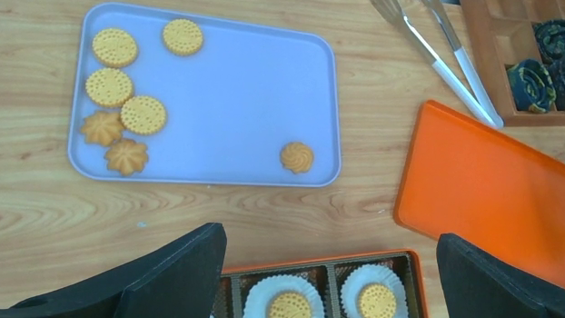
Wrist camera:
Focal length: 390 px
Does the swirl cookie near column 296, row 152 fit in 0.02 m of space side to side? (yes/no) no
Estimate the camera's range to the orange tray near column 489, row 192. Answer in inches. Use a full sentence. In camera coordinates, the orange tray near column 489, row 192 has a depth of 23 in.
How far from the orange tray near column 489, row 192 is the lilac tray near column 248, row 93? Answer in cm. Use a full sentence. The estimated distance from the orange tray near column 489, row 192 to the lilac tray near column 248, row 93 is 38 cm.
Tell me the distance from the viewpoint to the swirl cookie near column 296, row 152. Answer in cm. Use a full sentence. The camera sees the swirl cookie near column 296, row 152 at a depth of 50 cm.
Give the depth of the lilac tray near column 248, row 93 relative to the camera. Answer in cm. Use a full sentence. Along the camera's viewing axis, the lilac tray near column 248, row 93 is 50 cm out.
